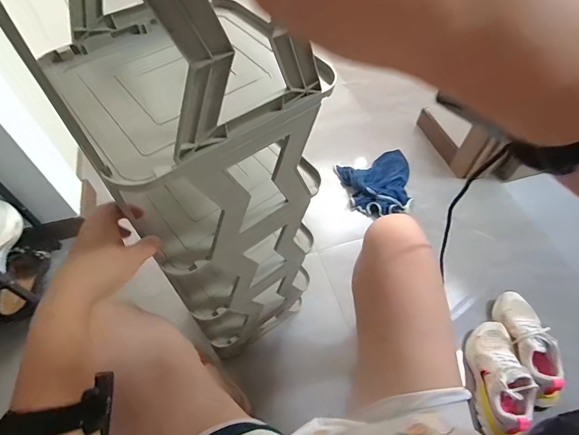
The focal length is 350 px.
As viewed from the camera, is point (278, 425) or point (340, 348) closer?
point (278, 425)

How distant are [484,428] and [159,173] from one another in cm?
85.5

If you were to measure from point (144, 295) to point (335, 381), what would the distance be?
1.756 ft

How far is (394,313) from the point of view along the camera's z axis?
497 millimetres

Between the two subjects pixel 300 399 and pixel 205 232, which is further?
pixel 300 399

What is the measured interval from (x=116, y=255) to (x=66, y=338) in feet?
0.292

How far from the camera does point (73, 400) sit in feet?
0.972

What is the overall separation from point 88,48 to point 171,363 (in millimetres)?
396

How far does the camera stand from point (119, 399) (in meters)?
0.391

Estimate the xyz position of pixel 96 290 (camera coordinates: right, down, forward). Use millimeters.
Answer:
(-195, 74, 351)

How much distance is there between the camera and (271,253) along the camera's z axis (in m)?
0.546

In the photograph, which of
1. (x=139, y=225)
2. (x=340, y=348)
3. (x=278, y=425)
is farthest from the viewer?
(x=340, y=348)

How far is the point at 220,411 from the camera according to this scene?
493 millimetres

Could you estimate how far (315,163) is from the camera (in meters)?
1.230

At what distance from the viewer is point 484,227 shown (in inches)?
39.39

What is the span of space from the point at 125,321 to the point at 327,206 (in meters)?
0.933

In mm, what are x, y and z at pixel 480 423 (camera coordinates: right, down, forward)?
(421, 454, 758)

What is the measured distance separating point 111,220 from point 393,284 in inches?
14.91

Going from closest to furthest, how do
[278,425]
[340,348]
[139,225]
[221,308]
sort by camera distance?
[139,225] → [221,308] → [278,425] → [340,348]

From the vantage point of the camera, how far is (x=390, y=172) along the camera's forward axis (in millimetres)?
1156

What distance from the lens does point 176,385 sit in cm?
45.1

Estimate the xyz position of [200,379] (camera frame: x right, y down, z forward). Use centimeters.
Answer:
(-12.5, 22.7, 48.6)

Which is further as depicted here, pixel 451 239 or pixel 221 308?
pixel 451 239
